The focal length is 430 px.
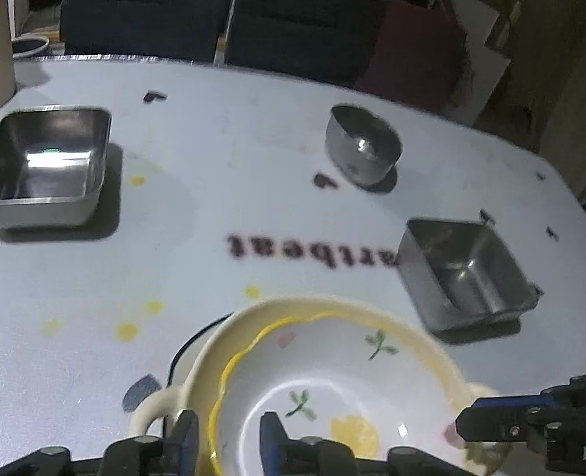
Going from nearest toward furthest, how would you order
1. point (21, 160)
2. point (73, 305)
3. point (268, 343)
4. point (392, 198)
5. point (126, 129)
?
point (268, 343), point (73, 305), point (21, 160), point (126, 129), point (392, 198)

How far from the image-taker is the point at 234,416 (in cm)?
19.1

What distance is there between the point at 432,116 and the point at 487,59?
1914mm

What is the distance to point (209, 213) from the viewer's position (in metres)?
0.376

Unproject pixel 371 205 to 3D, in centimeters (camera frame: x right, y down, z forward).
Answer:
(8.6, -3.7, 46.4)

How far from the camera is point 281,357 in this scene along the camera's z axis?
21.8 centimetres

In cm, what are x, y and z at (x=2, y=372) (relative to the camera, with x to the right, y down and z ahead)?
(-18.9, 8.2, 22.1)

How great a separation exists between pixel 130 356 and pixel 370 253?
243mm

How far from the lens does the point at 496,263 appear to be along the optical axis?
1.409 feet

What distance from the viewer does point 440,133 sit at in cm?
67.9

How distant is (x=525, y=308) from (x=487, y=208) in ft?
0.727

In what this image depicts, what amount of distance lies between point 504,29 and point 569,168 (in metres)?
1.045

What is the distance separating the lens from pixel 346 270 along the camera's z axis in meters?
0.383

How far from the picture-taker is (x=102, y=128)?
0.362 m

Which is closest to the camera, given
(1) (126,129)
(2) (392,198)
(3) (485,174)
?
(1) (126,129)

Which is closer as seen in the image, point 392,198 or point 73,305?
point 73,305

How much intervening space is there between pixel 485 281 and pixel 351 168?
19.2 cm

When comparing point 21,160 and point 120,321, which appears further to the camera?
point 21,160

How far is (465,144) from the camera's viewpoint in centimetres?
69.2

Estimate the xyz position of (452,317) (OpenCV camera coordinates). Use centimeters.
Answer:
(13.8, 6.2, 34.3)

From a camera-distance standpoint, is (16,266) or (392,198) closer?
(16,266)

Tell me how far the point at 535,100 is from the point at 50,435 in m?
3.247

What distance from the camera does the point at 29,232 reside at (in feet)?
0.988
